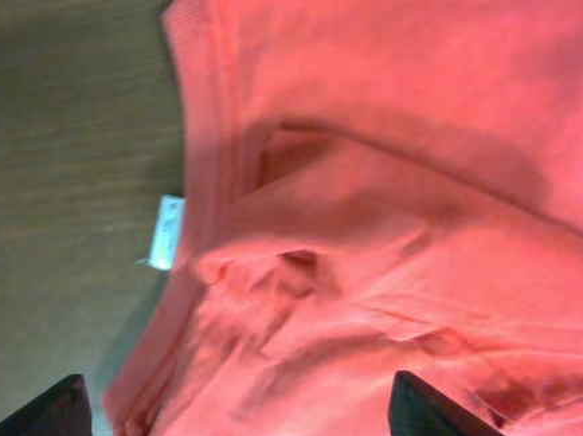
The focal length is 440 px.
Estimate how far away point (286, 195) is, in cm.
18.2
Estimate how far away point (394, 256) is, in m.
0.175
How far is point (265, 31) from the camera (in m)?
0.180
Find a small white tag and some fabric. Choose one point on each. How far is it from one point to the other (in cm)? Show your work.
Small white tag: at (171, 208), depth: about 19.8 cm
Fabric: at (427, 228), depth: about 17.5 cm
Gap in the image plane: about 10.7 cm
Depth gap = 19.8 - 17.5 = 2.3 cm
Total distance = sqrt(gap in the image plane^2 + depth gap^2) = sqrt(10.7^2 + 2.3^2) = 10.9 cm
